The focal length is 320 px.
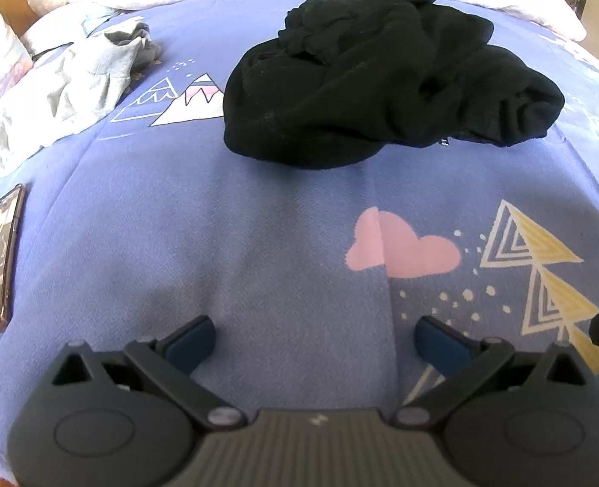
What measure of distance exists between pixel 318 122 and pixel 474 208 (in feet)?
0.361

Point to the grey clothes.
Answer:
[54,98]

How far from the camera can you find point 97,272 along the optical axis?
163mm

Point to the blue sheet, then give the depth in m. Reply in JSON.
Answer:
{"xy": [268, 226], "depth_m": 0.177}

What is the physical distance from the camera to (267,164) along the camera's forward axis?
8.19 inches

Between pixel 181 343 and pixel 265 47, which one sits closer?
pixel 181 343

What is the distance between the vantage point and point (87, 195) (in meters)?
0.205

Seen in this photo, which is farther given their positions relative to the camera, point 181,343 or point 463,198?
point 463,198

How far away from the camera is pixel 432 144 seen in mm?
216

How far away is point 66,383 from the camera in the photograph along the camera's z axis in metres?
0.067

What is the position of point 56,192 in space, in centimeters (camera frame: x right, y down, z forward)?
(-21.0, -4.4, 21.3)

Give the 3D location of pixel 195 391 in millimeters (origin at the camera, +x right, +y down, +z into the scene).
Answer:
(-26, 35, 68)

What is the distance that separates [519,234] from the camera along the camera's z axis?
16.7 cm

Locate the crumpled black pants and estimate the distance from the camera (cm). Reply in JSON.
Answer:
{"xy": [379, 76], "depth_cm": 15.5}

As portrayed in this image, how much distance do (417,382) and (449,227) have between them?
0.093 meters

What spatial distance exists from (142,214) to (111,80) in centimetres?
20.0

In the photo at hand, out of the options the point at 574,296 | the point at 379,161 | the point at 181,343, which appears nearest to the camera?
the point at 181,343

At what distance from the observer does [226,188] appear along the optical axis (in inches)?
7.75

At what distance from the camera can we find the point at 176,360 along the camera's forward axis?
0.335 ft

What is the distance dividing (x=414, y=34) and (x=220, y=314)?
0.196 m
